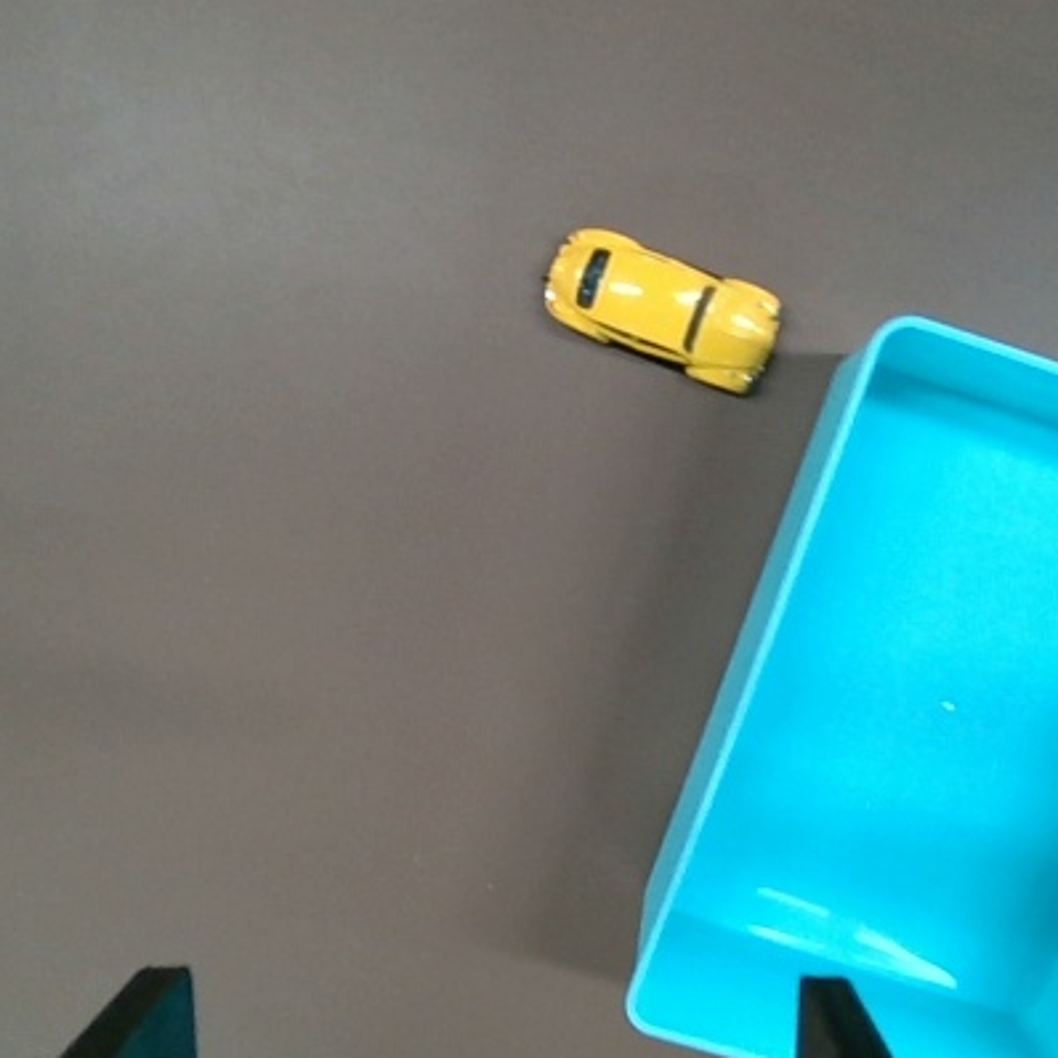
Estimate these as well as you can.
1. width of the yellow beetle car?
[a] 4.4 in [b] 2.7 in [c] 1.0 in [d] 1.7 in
d
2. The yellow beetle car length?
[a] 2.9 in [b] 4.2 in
b
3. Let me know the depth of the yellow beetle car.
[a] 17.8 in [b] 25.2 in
a
